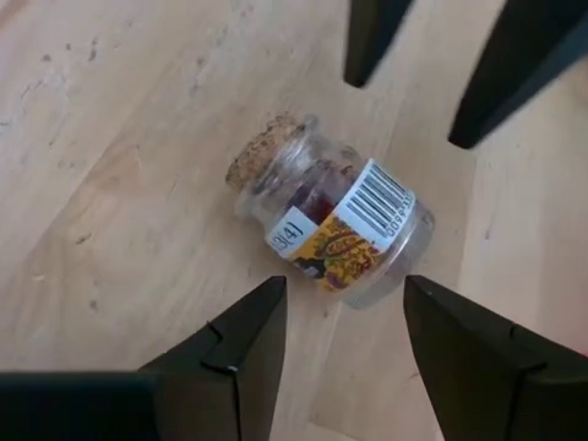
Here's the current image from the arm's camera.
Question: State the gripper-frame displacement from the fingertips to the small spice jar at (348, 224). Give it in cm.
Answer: right 0.1 / up 1.7 / forward 0.7

